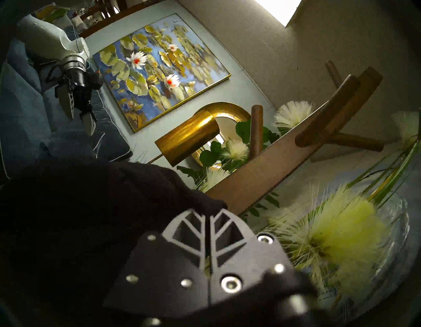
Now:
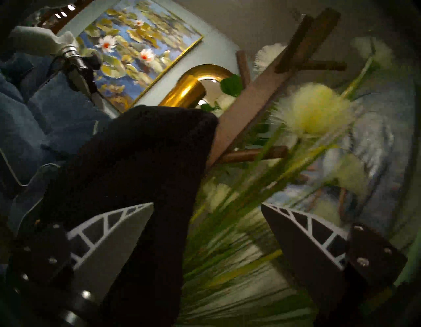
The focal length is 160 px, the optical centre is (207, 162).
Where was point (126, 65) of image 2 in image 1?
[150, 85]
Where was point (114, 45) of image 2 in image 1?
[144, 63]
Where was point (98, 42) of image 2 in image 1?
[129, 56]
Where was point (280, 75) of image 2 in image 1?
[301, 149]
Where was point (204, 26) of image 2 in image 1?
[234, 66]
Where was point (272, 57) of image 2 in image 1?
[295, 114]
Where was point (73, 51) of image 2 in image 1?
[77, 63]
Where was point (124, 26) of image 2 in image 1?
[157, 47]
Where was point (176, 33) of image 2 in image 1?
[205, 66]
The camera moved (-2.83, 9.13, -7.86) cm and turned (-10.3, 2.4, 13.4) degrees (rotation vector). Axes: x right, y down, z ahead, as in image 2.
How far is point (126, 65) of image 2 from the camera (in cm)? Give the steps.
Same point in image 1: (150, 85)
Lens distortion: too large to triangulate
Depth by eye ≈ 153.8 cm
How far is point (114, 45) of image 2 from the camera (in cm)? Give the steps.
Same point in image 1: (144, 63)
Lens distortion: too large to triangulate
Depth by eye ≈ 151.7 cm
